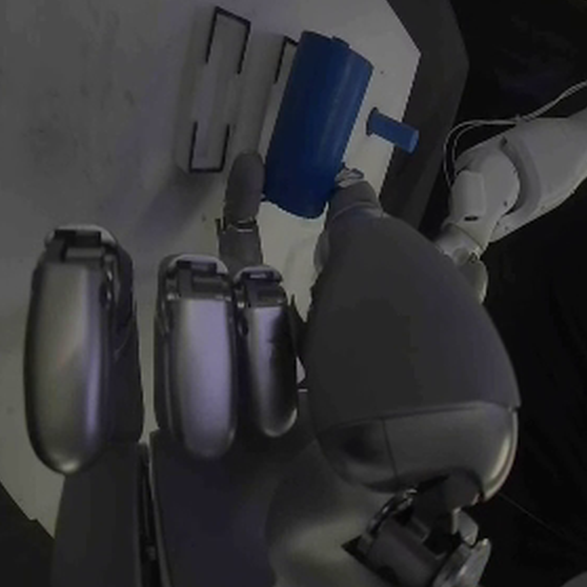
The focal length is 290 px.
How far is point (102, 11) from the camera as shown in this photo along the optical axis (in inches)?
2.38

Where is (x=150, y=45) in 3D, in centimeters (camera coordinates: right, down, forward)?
(-5.4, -7.2, 7.9)

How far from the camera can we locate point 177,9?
0.08m

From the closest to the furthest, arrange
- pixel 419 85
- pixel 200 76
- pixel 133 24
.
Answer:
pixel 133 24
pixel 200 76
pixel 419 85

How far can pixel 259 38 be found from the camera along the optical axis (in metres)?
0.10

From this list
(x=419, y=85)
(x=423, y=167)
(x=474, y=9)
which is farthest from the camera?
(x=474, y=9)

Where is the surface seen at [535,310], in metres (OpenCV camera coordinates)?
(0.863, 0.087, 0.803)

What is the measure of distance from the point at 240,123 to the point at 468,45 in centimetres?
130.6

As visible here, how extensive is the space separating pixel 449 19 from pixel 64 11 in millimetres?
446

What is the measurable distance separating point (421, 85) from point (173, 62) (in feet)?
1.06

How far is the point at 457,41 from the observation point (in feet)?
1.14

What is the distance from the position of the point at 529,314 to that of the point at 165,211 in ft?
3.77

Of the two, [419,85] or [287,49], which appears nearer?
[287,49]

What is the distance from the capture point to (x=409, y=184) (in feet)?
1.36

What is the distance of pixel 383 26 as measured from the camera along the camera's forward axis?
17.7 centimetres

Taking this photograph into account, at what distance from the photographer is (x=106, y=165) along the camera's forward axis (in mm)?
90

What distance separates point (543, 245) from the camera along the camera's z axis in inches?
29.94

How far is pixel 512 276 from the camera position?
2.768 ft

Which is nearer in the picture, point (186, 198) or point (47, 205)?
point (47, 205)

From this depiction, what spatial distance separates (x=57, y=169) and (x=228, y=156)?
7.3 cm

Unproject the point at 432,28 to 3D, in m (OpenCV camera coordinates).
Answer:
(0.171, -0.247, 0.250)

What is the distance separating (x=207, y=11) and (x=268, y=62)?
0.03 meters

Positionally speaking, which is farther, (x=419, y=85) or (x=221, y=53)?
(x=419, y=85)
